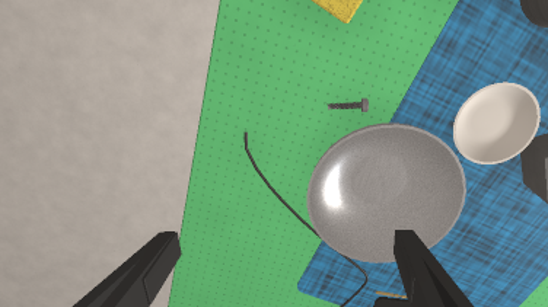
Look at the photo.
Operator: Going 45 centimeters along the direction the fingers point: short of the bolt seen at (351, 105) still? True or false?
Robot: false
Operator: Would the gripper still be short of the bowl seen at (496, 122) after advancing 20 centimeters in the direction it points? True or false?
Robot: true
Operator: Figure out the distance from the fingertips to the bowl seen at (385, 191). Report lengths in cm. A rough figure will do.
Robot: 35 centimeters
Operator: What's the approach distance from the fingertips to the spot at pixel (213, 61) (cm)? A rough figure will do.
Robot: 30 centimeters
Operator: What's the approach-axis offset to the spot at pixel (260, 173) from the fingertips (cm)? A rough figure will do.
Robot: 30 centimeters
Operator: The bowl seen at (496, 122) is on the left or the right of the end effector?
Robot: right
